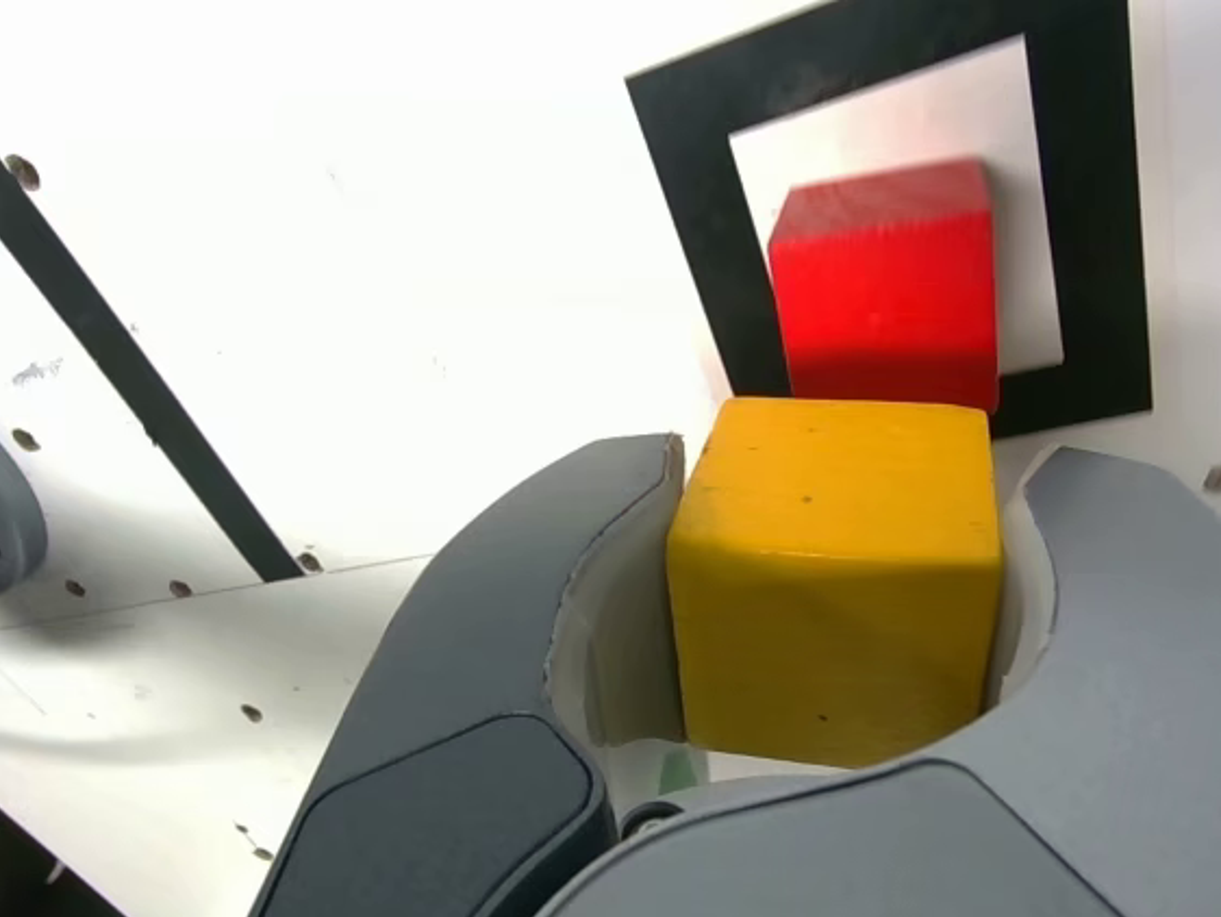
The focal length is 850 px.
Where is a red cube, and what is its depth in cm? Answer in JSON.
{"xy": [880, 261], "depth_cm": 15.5}
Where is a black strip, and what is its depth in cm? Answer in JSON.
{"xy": [61, 292], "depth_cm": 24.6}
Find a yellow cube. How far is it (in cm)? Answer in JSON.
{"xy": [837, 635], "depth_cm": 10.4}
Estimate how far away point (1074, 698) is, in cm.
6.7
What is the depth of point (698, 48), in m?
0.18
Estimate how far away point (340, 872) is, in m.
0.07
